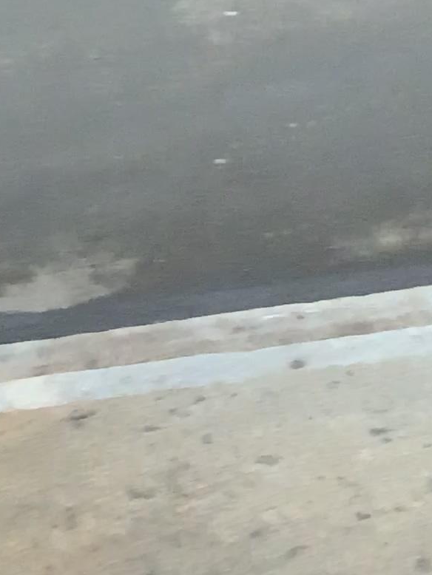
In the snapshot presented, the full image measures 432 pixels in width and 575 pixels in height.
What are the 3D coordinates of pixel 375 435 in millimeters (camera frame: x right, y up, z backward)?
(246, -231, -1836)

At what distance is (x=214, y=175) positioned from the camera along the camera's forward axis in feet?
9.89

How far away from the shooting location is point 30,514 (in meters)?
1.79

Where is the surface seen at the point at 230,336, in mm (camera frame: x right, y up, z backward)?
(28, -95, -2275)

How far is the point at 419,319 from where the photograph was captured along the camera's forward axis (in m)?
2.18

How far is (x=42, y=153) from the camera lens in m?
3.24

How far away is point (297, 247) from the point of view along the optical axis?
2.66m

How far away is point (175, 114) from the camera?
11.0ft

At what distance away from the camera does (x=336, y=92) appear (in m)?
3.32

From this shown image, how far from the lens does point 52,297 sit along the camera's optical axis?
2.60m

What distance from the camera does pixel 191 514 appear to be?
1751 millimetres
